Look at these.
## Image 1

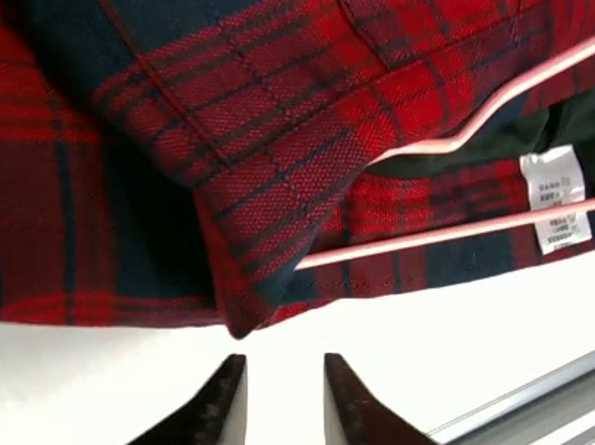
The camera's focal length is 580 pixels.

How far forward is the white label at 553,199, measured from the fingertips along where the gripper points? around 9.9 cm
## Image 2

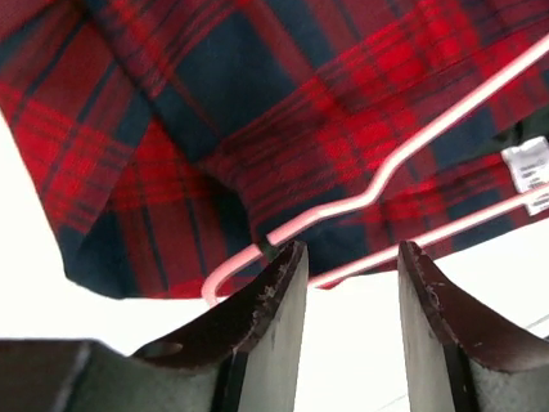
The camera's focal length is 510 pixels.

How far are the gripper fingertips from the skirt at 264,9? around 12.3 cm
